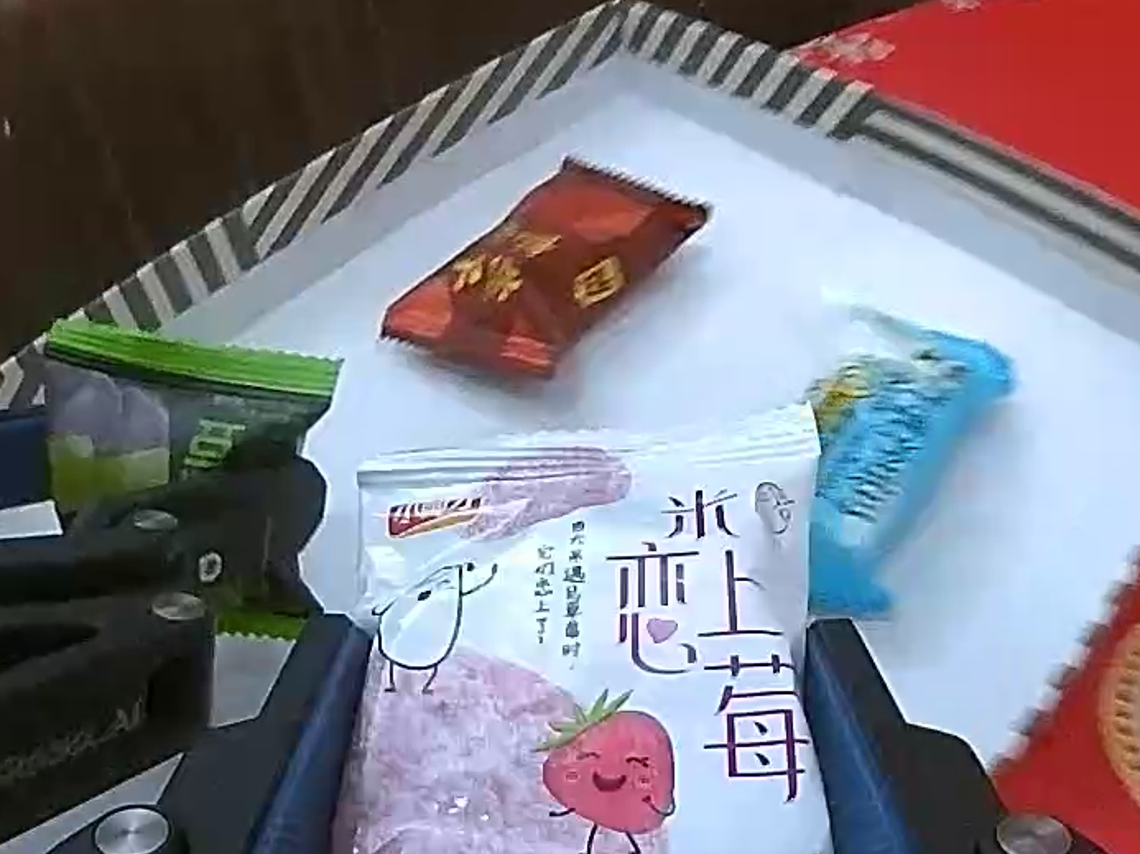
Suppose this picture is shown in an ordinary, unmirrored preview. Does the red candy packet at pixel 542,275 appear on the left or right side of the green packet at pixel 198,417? right
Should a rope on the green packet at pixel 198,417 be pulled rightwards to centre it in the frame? yes
